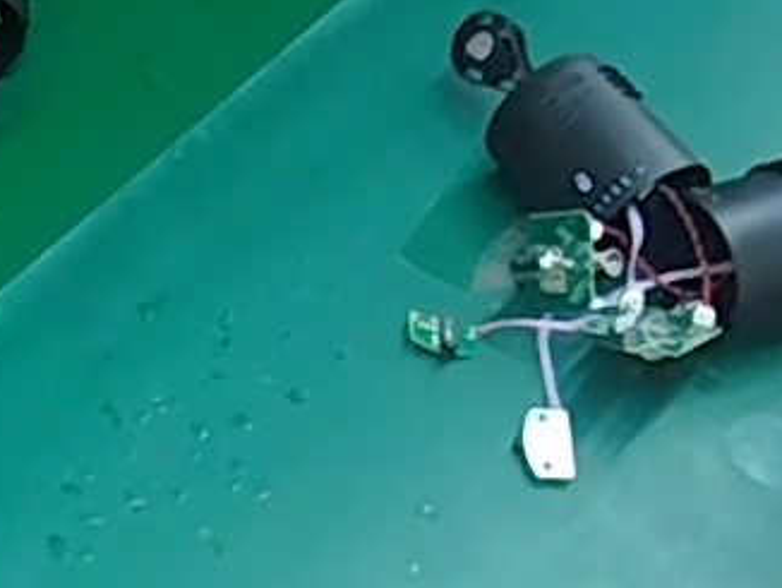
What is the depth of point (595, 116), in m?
0.506
